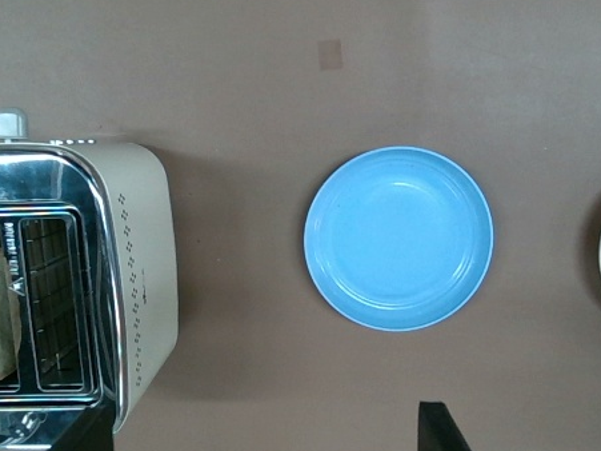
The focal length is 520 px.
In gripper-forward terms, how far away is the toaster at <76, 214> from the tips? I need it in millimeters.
223 mm
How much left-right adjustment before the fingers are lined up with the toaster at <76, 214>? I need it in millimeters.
157 mm left
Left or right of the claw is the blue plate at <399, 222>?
right
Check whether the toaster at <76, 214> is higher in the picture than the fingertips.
yes
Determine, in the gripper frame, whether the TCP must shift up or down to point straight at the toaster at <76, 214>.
up
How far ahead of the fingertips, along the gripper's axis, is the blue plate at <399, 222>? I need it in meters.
0.395 m
